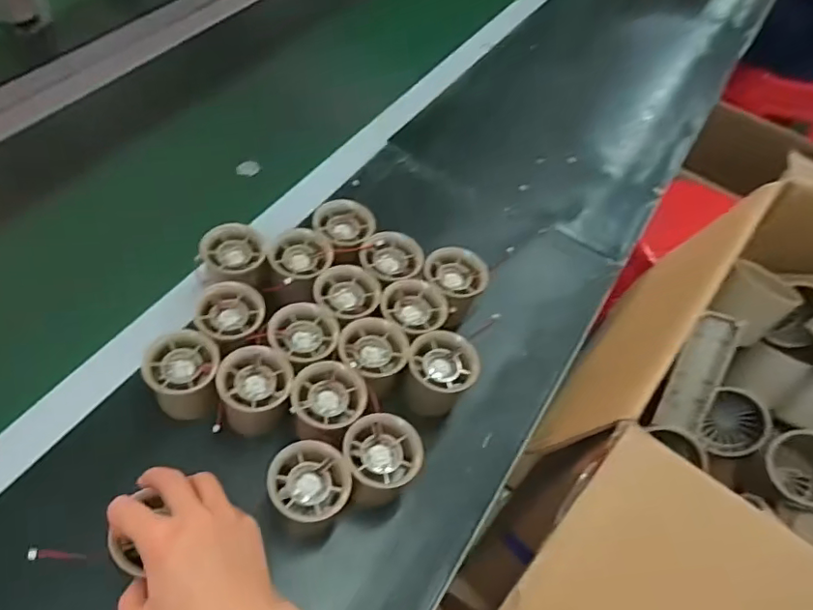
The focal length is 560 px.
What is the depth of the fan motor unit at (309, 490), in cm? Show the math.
Edge pixels: (309, 439), (309, 540)
Physical size: about 7.5 cm
Apparent size = 540 - 439 = 101 px
Distance = focal length * physical size / apparent size = 560 * 7.5 / 101 = 41.6 cm
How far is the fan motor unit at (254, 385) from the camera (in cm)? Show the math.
Edge pixels: (254, 345), (254, 436)
Physical size: about 7.3 cm
Apparent size = 436 - 345 = 91 px
Distance = focal length * physical size / apparent size = 560 * 7.3 / 91 = 44.9 cm
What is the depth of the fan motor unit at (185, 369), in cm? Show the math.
Edge pixels: (181, 329), (181, 421)
Physical size: about 7.4 cm
Apparent size = 421 - 329 = 92 px
Distance = focal length * physical size / apparent size = 560 * 7.4 / 92 = 45.0 cm
